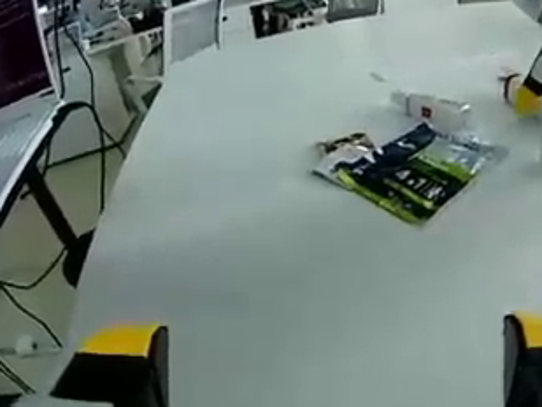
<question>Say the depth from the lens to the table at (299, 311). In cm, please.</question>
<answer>It's about 27.0 centimeters away.</answer>
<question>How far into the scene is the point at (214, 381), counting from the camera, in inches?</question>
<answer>9.4 inches.</answer>
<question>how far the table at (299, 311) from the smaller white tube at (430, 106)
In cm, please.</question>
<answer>30.9 centimeters or so.</answer>
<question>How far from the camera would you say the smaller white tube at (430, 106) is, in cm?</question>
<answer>Maybe 42.1 centimeters.</answer>
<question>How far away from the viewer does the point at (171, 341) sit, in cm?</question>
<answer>The depth is 27.6 centimeters.</answer>
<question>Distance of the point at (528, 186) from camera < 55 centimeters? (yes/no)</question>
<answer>Yes.</answer>
